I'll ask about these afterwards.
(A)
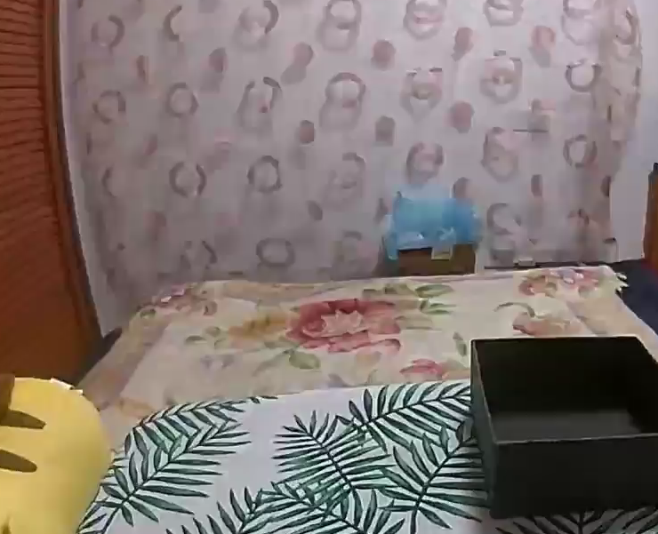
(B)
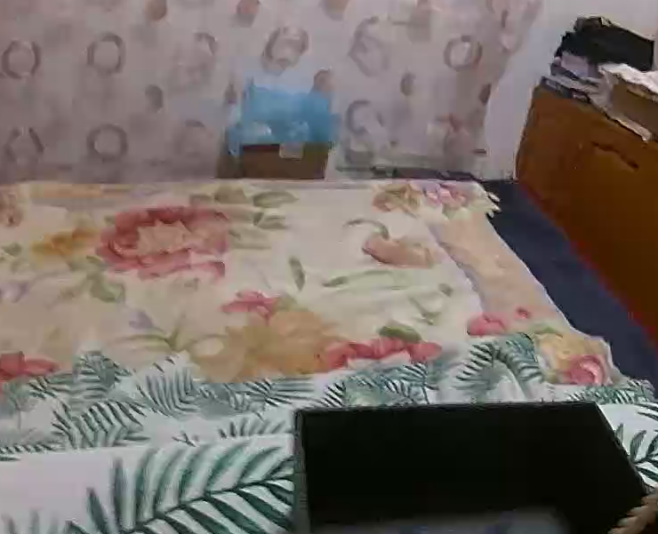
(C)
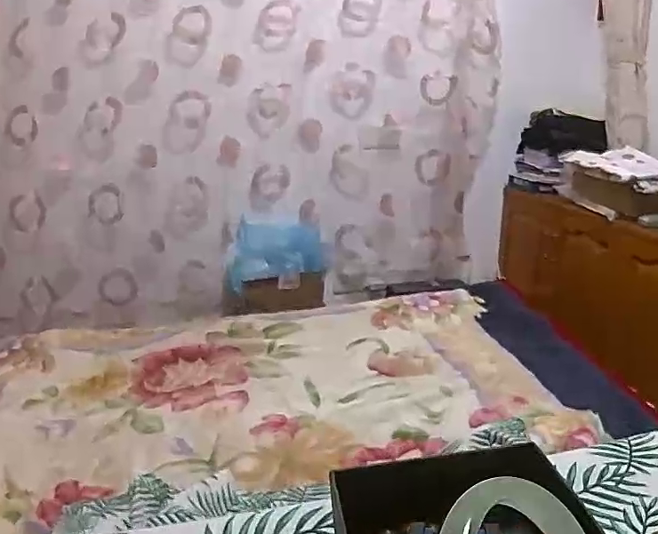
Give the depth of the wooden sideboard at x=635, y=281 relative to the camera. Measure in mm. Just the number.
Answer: 1556
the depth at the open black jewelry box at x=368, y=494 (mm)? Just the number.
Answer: 293
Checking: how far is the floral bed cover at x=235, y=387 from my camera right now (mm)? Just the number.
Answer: 1100
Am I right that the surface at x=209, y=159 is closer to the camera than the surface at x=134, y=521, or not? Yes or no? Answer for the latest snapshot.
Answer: no
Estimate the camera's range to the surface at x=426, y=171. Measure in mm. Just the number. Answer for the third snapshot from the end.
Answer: 2181
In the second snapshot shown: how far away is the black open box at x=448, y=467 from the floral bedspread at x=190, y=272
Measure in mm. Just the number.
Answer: 795
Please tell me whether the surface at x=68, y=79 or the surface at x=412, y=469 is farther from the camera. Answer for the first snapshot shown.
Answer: surface at x=68, y=79
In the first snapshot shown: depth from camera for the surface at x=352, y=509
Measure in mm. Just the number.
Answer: 305
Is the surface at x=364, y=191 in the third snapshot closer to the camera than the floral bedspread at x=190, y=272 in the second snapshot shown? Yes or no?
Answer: no
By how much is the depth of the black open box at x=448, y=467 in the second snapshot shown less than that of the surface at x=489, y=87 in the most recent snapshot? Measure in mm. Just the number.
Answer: 1945
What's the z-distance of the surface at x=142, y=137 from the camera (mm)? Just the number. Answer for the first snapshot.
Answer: 2129
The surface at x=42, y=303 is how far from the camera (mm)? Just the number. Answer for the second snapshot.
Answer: 836
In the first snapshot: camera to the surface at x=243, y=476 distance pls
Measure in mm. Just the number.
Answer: 350
